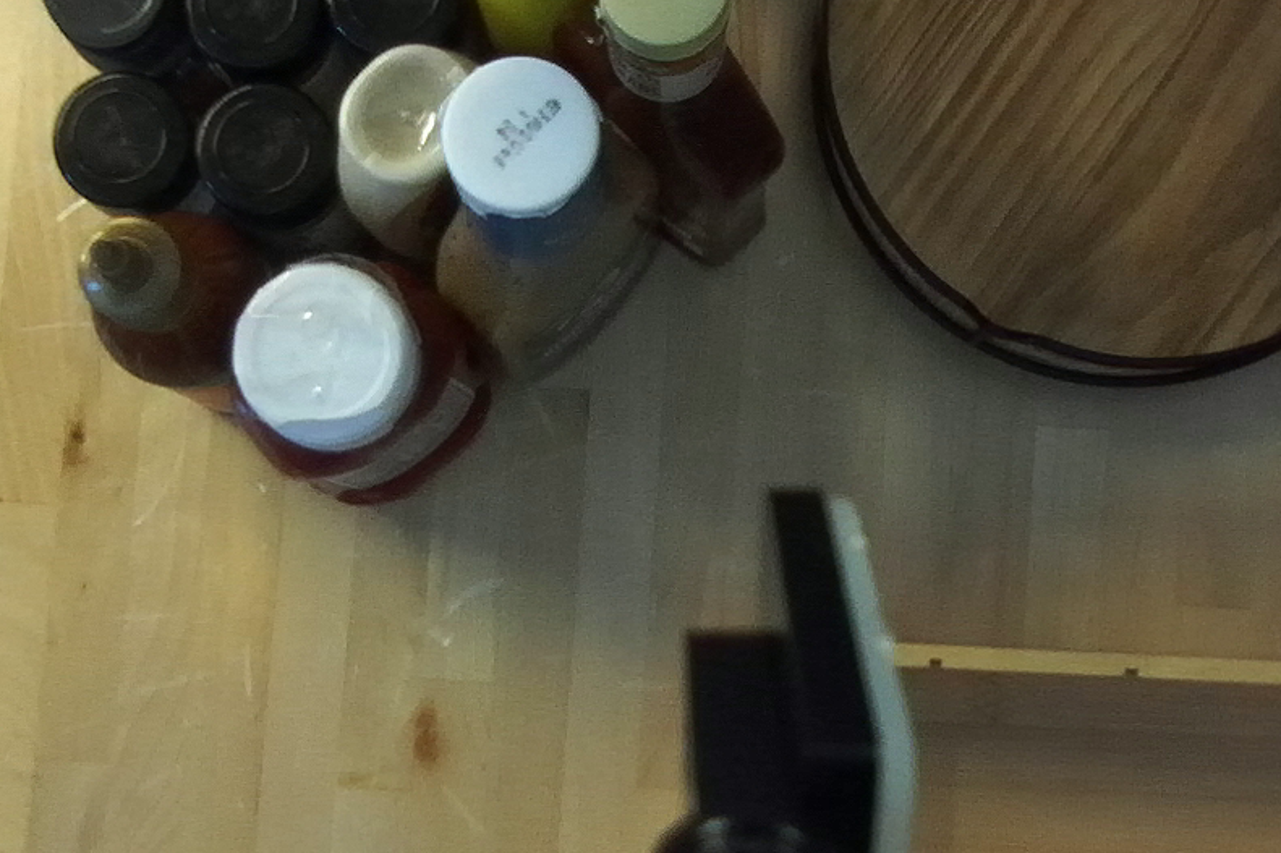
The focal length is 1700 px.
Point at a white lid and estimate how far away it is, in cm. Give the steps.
Pixel: (323, 345)
Edge pixels: (248, 303), (405, 408)
Size in pixels = √((405 - 248)² + (408 - 303)²) = 189 px
True size ≈ 5.5 cm
Distance = focal length × true size / size in pixels = 1700 × 5.5 / 189 = 49.5 cm
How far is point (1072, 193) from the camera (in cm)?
62.2
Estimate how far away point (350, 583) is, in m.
0.64
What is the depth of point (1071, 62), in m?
0.62
